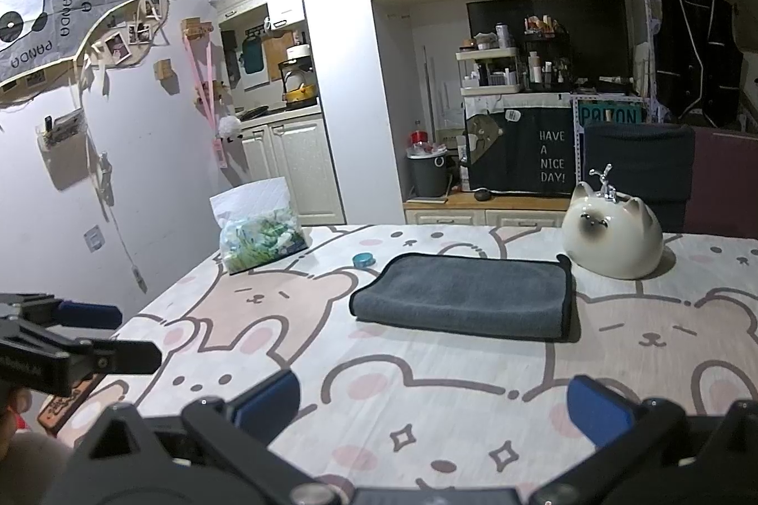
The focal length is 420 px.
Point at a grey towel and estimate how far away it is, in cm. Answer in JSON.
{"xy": [473, 296], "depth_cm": 58.0}
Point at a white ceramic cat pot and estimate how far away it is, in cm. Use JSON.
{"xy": [612, 236], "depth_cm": 56.7}
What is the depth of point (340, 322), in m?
0.59
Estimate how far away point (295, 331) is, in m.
0.58
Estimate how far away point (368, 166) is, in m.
2.44
